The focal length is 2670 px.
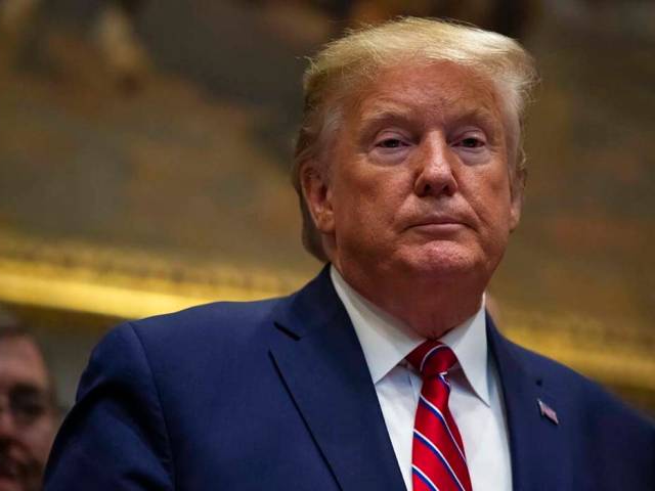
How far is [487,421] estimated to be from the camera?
6.15 meters

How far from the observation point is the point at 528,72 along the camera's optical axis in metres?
6.72

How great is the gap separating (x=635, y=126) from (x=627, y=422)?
6.55 m

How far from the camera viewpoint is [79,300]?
12.0 m

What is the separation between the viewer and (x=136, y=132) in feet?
41.6

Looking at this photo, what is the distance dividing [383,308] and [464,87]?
563 mm

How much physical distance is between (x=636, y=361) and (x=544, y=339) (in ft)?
1.46

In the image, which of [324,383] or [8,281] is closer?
[324,383]

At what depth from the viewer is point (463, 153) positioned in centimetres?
621

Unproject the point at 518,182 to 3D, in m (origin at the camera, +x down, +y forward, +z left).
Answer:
(-0.16, 6.88, -0.49)

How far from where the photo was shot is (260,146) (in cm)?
1291

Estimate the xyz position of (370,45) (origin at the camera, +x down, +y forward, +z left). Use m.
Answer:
(-0.48, 6.36, -0.10)

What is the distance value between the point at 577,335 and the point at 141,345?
7.24 m

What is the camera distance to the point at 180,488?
213 inches

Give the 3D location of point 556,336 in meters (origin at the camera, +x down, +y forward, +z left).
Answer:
(0.43, 12.75, -1.09)

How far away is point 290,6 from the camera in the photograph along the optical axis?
12.9m

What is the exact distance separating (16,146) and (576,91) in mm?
2785

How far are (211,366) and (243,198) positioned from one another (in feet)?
23.0

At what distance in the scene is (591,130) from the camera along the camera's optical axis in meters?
13.1

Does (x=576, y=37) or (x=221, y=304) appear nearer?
(x=221, y=304)
